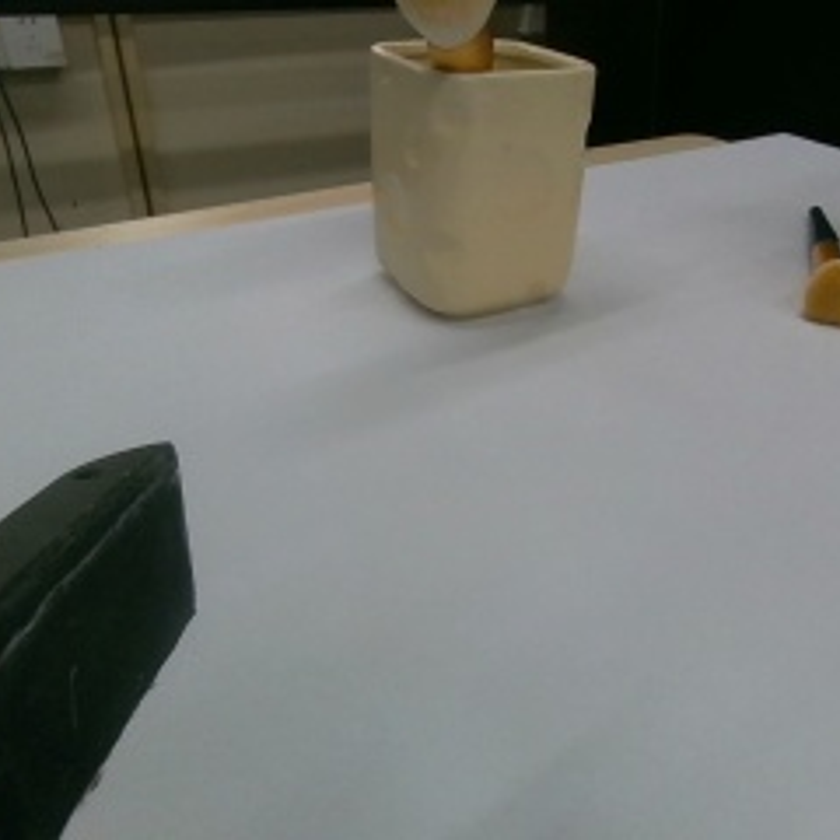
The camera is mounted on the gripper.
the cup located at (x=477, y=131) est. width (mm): 98
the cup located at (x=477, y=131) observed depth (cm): 30.4
